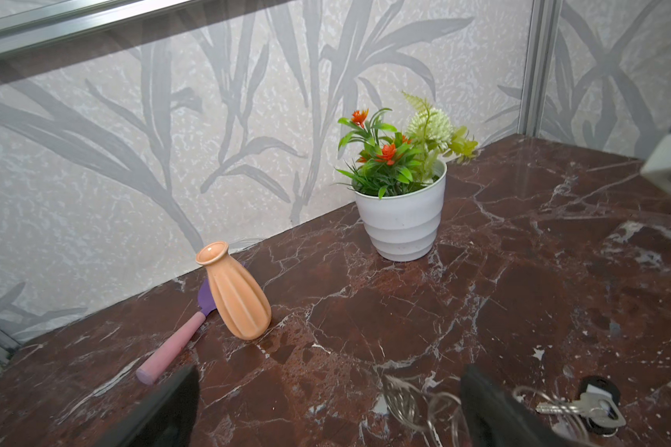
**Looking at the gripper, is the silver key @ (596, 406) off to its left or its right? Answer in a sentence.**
Relative to the gripper, the silver key @ (596, 406) is on the right.

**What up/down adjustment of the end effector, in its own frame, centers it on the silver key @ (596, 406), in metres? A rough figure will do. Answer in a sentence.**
The up/down move of the end effector in its own frame that lines it up with the silver key @ (596, 406) is 0.12m down.

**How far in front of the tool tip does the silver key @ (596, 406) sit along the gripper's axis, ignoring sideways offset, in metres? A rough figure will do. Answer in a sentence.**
Counting only the direction the gripper points, the silver key @ (596, 406) is ahead of the jaw tips by 0.06m.

